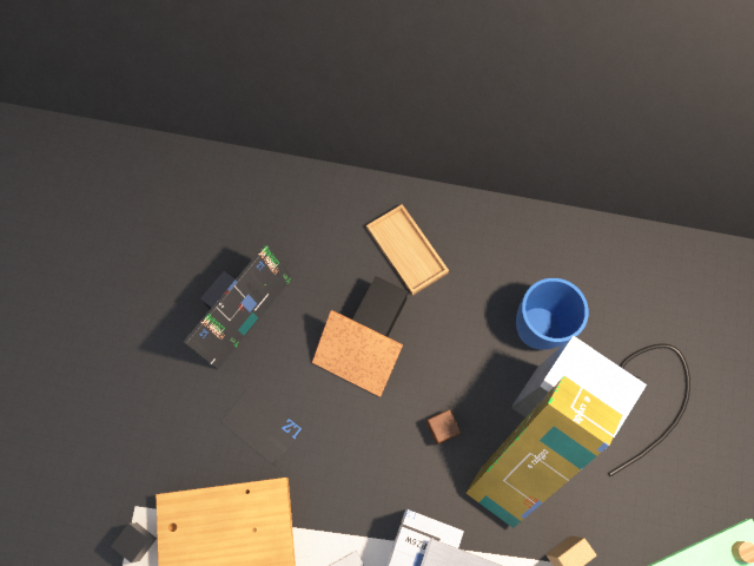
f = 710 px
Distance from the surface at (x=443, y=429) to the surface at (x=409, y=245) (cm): 24.5 centimeters
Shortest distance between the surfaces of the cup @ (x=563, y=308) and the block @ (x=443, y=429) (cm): 12.5 centimeters
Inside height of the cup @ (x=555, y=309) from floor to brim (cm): 8.6 centimeters
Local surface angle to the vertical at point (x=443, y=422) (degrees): 90 degrees
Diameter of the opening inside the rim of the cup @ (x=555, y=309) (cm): 6.9 centimeters
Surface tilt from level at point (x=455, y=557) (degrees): 21 degrees
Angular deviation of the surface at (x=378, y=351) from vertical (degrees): 46 degrees
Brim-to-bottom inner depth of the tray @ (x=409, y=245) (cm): 0.8 centimeters
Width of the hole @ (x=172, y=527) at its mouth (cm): 1.0 centimeters
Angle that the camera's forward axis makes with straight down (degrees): 17 degrees
